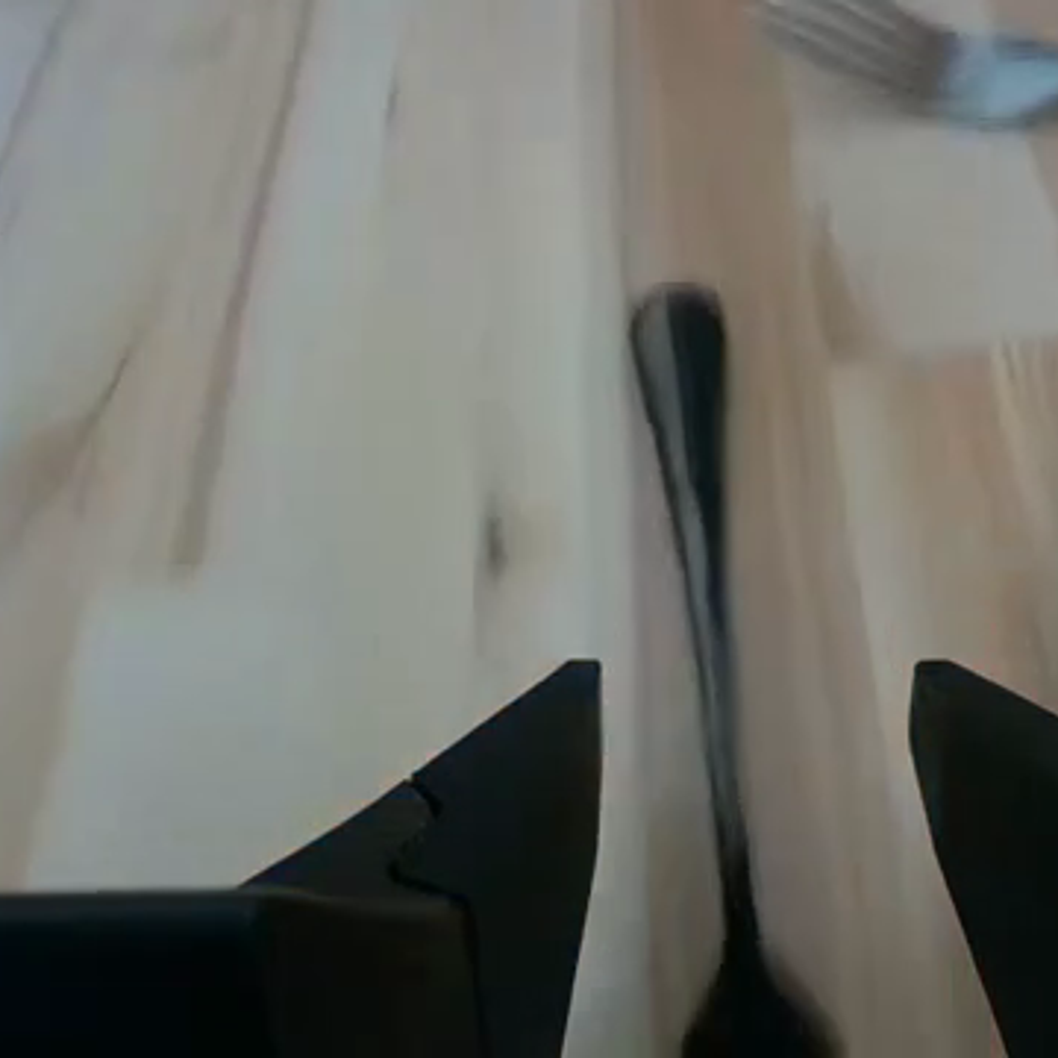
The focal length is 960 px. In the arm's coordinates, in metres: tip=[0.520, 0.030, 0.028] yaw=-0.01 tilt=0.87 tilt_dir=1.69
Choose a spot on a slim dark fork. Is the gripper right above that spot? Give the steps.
Slim dark fork: at (697, 530)
Going straight down, the gripper lands at: (773, 764)
Offset right in the image ≈ -0.010 m
Offset up in the image ≈ 0.037 m
Image right, in the arm's axes = (cos(yaw), sin(yaw)) = (cos(-0.01), sin(-0.01)) = (1.000, -0.010)
Image up, in the arm's axes = (-sin(yaw), cos(yaw)) = (0.010, 1.000)
Move = offset right × image right + offset up × image up = -0.010 × (1.000, -0.010) + 0.037 × (0.010, 1.000) = (-0.010, 0.037) m
New position = tip + move = (0.520, 0.030) + (-0.010, 0.037) = (0.510, 0.067) m
Length of the move = √((-0.010)² + 0.037²) = 0.038 m
Lined up (within 0.02 m)? 0.038 ≥ 0.02, so no
